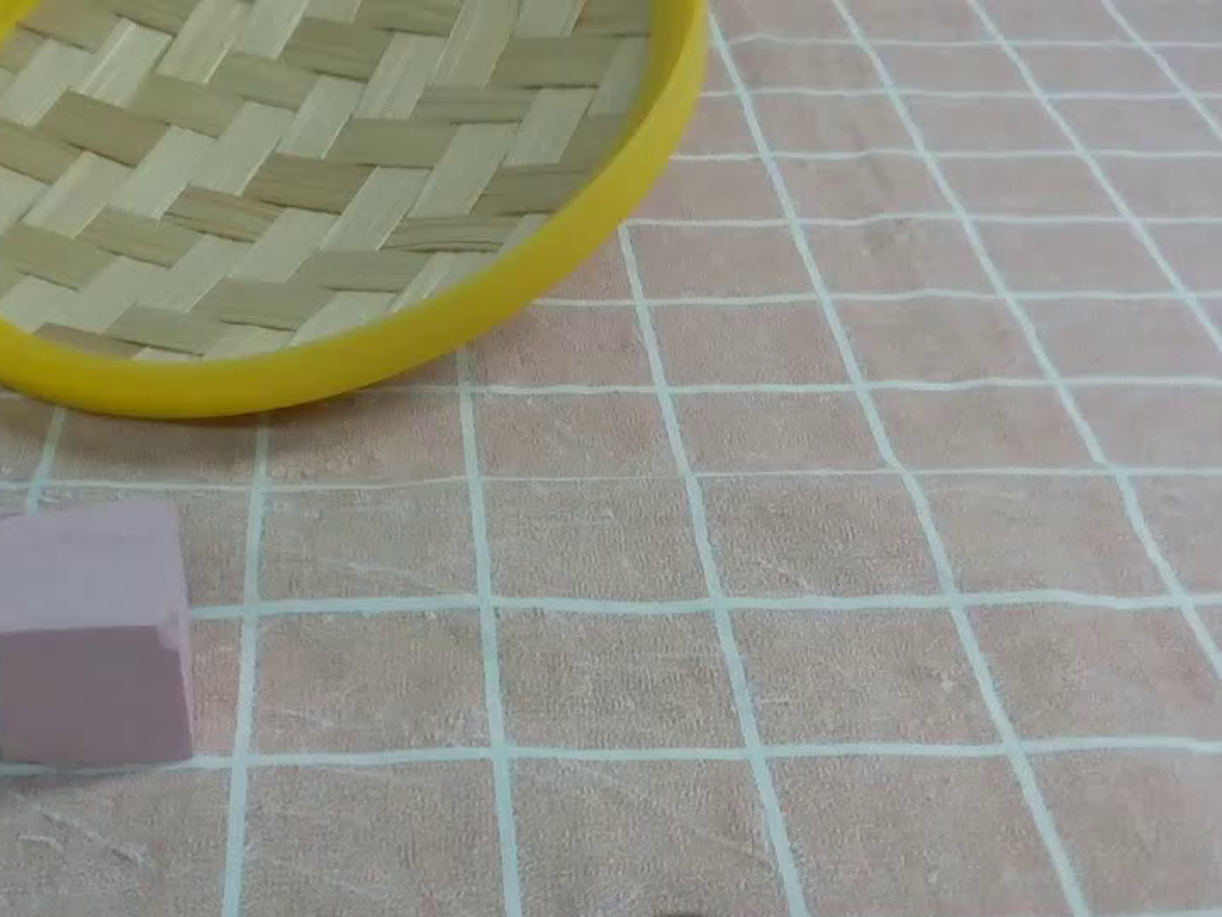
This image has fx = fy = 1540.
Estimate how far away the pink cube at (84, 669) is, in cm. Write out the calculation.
Real span ≈ 4.7 cm
Edge pixels: (79, 508), (87, 765)
Span in pixels = √((87 − 79)² + (765 − 508)²) = 257 px
Depth = focal length × real span ÷ span in pixels = 1540 × 4.7 ÷ 257 = 28.2 cm
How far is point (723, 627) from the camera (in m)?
0.313
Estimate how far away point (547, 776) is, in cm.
28.4
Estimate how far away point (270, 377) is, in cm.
34.1
